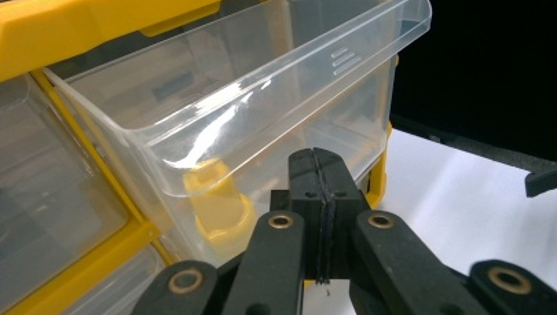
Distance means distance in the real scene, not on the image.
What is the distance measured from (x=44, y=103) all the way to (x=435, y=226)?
15.49 inches

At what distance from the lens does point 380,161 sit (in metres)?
0.35

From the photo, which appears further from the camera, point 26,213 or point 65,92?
point 26,213

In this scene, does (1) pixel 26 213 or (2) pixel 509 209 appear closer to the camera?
(1) pixel 26 213

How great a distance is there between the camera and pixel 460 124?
4.155 feet

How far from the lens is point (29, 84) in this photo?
9.6 cm

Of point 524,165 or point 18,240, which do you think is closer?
point 18,240

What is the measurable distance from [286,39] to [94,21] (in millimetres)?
110

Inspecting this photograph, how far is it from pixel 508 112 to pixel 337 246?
1.36 m

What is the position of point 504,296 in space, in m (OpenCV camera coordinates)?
(0.040, 0.025, 0.052)

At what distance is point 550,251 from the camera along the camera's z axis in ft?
1.05

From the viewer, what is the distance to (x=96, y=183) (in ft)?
0.43

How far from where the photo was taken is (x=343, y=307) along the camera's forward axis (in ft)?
1.01

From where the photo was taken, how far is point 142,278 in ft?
0.52

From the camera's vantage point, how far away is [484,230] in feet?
1.15

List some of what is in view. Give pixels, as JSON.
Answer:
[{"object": "clear drawer", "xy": [264, 101]}]

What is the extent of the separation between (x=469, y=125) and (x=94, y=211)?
1.43 meters

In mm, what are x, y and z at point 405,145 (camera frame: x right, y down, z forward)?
(207, -20, 487)
